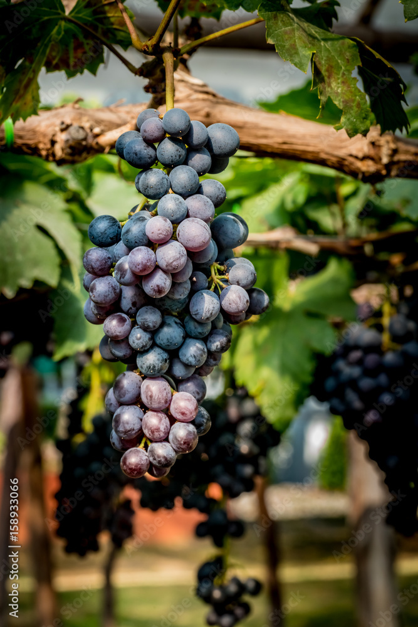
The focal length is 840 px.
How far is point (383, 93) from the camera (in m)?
0.591
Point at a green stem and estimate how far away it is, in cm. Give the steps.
Location: (217, 35)
Edges: (178, 53), (262, 17)
Apparent size = √((262 − 178)² + (53 − 17)²) = 91 px
Actual size ≈ 6.1 cm
Distance = focal length × actual size ÷ apparent size = 840 × 6.1 ÷ 91 = 56.3 cm
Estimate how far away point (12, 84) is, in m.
0.587
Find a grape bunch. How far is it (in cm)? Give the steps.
Location: (168, 286)
Edges: (151, 474), (183, 111)
Apparent size = √((183 − 151)² + (474 − 111)²) = 364 px
Actual size ≈ 21.4 cm
Distance = focal length × actual size ÷ apparent size = 840 × 21.4 ÷ 364 = 49.4 cm
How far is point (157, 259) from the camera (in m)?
0.476
